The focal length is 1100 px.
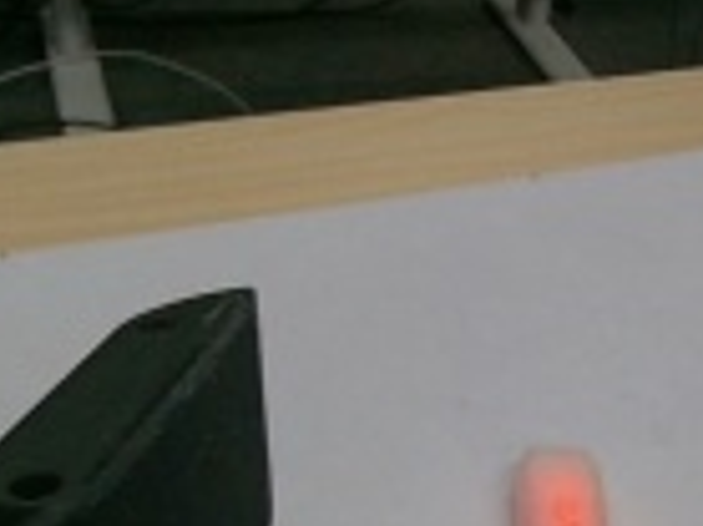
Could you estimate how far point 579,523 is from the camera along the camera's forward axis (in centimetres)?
29.2

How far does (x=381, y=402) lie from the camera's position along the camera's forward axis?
1.138ft

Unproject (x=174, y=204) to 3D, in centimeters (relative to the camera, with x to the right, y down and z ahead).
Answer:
(-6.7, -2.2, 45.3)

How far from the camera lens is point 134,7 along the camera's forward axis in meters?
1.914

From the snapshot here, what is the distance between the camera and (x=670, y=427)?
1.120 ft

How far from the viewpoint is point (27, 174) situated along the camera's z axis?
46.5 cm

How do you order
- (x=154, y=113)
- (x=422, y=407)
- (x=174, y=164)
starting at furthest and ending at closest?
(x=154, y=113) → (x=174, y=164) → (x=422, y=407)

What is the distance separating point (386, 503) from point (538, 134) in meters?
0.248

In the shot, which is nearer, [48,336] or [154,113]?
[48,336]

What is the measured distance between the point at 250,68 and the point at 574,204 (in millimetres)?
1405

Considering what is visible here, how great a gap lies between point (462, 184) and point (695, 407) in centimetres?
16.3

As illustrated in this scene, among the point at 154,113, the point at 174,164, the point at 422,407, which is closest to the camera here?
the point at 422,407

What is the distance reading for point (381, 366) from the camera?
1.182ft

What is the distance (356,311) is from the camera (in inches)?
14.98

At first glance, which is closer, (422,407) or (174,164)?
(422,407)

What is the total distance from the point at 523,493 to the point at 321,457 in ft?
0.203

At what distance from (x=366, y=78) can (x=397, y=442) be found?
1500mm

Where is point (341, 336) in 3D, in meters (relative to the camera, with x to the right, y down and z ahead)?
(-0.002, 0.024, 0.370)

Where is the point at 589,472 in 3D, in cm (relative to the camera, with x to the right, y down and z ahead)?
(6.8, 6.0, 30.7)

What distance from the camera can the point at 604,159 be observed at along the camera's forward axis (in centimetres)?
50.0

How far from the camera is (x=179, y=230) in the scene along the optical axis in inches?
16.11

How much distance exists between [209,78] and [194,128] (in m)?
1.292
